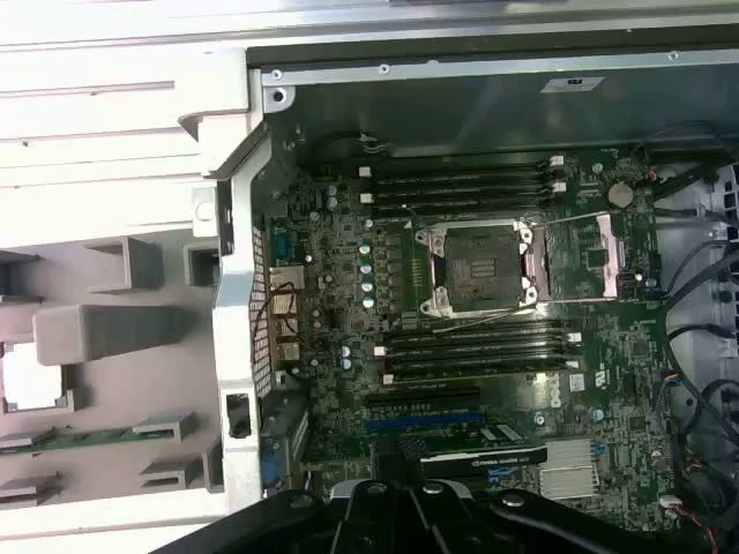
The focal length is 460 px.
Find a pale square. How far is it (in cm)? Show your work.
Pixel: (31, 377)
Edge pixels: (28, 342), (35, 409)
Size in the image = sqrt((35 - 28)**2 + (409 - 342)**2) = 67 px
Real size ~ 5.2 cm
Distance from the camera = focal length * real size / size in the image = 460 * 5.2 / 67 = 35.7 cm
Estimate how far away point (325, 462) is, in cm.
31.0
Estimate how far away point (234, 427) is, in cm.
20.4
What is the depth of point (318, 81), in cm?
21.1
